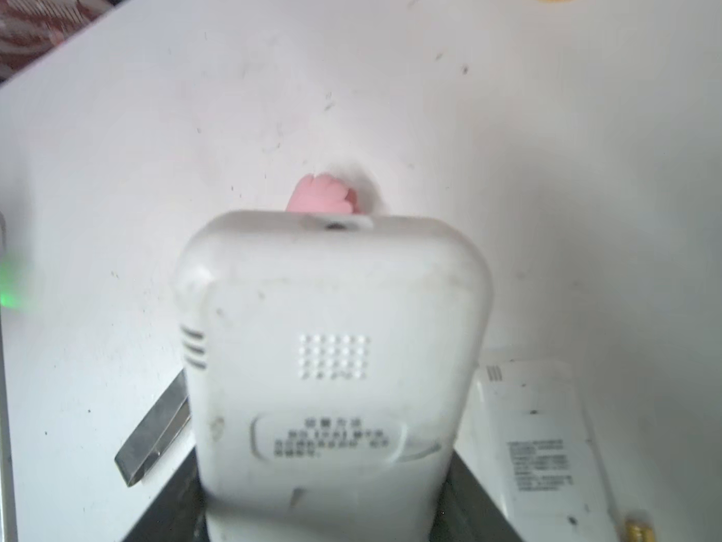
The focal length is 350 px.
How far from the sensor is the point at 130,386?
24.7 cm

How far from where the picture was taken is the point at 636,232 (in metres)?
0.229

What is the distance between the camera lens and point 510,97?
0.263 metres

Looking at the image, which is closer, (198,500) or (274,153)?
(198,500)

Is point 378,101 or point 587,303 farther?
point 378,101

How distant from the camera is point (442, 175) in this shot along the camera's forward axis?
25.5 cm

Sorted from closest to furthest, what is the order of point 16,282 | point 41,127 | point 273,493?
point 273,493, point 16,282, point 41,127

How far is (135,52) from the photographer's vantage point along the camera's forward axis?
0.340 meters

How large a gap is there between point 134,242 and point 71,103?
198 millimetres

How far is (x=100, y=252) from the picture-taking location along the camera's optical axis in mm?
281

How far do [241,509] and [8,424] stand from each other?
0.321 meters

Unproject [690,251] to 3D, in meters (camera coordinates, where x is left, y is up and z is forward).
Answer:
(-0.187, 0.012, 0.222)

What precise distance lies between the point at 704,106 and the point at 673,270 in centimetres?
10.8

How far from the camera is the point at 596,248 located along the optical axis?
0.753 ft

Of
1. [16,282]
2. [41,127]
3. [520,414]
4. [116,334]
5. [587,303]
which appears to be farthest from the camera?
[41,127]

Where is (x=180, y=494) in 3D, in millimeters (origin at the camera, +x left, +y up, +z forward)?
(37, -43, 70)

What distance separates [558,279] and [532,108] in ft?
0.384

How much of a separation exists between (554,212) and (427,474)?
21.2 centimetres

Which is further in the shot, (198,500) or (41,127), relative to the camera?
(41,127)

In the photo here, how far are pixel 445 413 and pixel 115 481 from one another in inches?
10.74

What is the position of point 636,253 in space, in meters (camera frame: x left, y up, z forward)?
(-0.161, 0.010, 0.226)

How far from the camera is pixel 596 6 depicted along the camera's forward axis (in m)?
0.272

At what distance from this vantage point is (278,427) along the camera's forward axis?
6.3 cm
